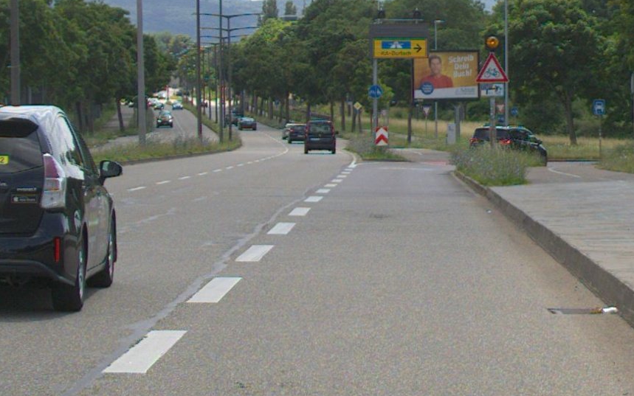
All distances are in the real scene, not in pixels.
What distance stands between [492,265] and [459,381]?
10.3 m

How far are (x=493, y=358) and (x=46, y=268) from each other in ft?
12.8

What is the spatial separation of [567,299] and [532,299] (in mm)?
450

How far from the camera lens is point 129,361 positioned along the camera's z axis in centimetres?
1480

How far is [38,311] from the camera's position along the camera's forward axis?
722 inches

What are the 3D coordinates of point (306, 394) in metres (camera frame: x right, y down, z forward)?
(-0.05, 1.03, 13.37)

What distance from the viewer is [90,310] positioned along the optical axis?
1852 centimetres

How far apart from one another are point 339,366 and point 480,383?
1092mm

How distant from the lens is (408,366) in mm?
14724

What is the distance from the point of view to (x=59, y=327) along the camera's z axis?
674 inches

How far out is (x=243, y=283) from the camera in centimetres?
2142

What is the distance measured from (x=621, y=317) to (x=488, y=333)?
1.77 m

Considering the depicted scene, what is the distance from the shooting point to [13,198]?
1786cm

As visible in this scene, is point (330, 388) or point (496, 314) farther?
point (496, 314)

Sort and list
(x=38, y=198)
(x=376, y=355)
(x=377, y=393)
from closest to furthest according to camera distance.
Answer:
(x=377, y=393) → (x=376, y=355) → (x=38, y=198)

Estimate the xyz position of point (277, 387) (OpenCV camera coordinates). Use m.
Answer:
(-0.21, 1.01, 13.58)

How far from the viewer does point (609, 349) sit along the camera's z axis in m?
15.9

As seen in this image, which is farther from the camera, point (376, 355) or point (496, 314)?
point (496, 314)

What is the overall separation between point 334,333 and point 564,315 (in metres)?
2.43

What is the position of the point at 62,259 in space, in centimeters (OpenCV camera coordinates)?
(-176, 42, 1753)

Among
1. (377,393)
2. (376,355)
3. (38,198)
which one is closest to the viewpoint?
(377,393)

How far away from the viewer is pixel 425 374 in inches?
562

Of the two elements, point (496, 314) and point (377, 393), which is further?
point (496, 314)
